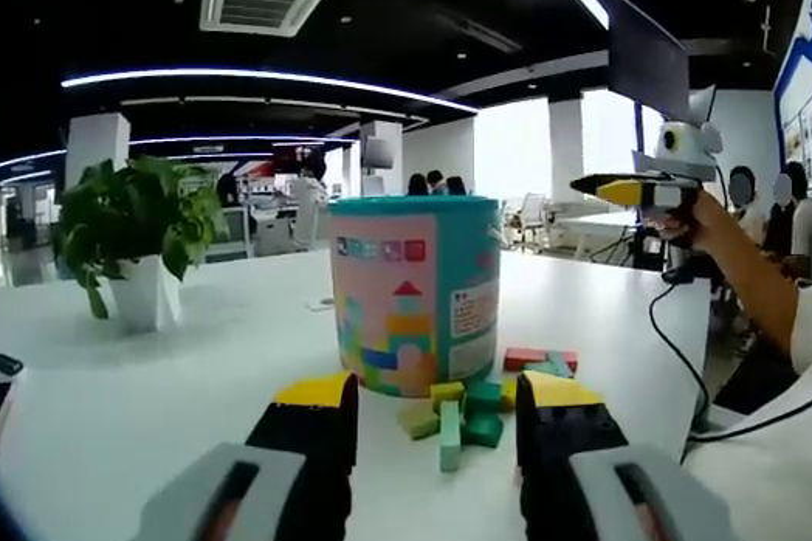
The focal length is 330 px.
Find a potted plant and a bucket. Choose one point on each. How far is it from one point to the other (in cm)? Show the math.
Potted plant: pixel (165, 233), depth ≈ 38.2 cm
Bucket: pixel (416, 259), depth ≈ 29.2 cm
Difference in the image plane ≈ 39.4 cm
Depth difference = 38.2 - 29.2 = 9.0 cm
Total distance = sqrt(difference in the image plane^2 + depth difference^2) = sqrt(39.4^2 + 9.0^2) = 40.4 cm
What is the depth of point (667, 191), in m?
0.270
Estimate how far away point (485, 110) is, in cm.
582.4
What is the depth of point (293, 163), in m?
3.421
